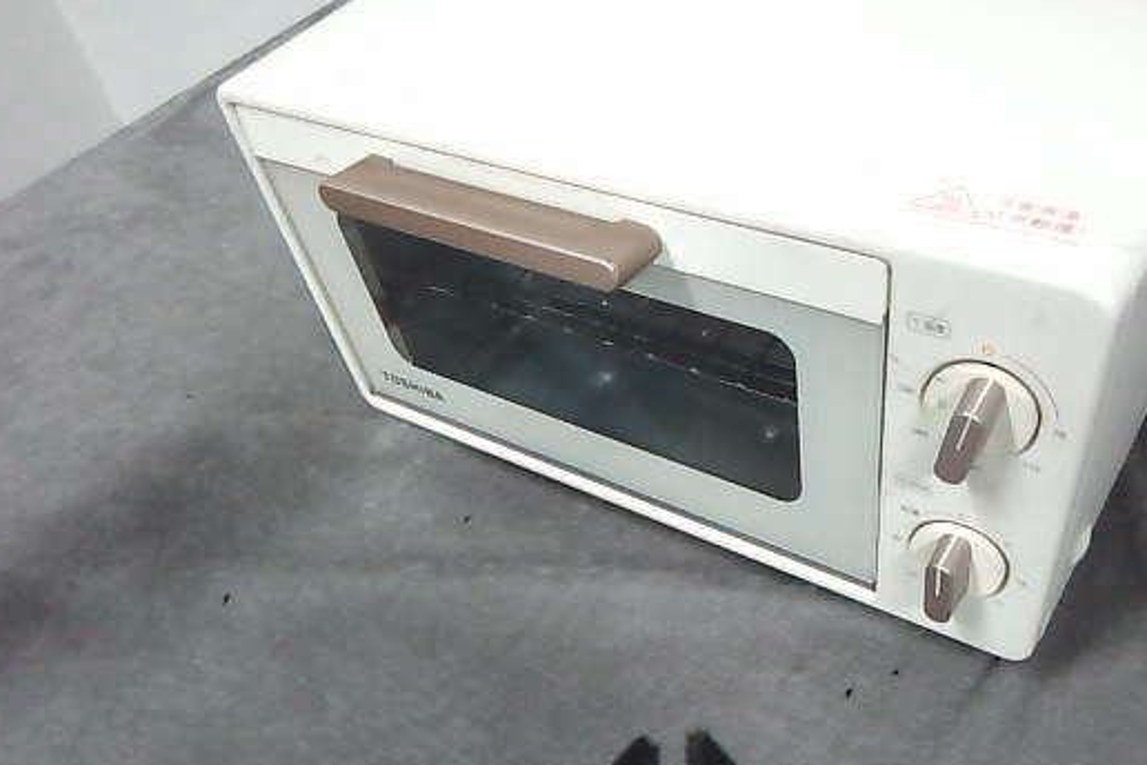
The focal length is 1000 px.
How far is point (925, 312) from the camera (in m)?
0.294
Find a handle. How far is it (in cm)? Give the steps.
Location: (563, 243)
Edges: (480, 254), (496, 194)
Apparent span = √((496 − 480)² + (254 − 194)²) = 62 px
Real span ≈ 2.3 cm
Distance from the camera = focal length × real span ÷ apparent span = 1000 × 2.3 ÷ 62 = 37.1 cm
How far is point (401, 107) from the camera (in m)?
0.384
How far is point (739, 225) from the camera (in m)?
0.317
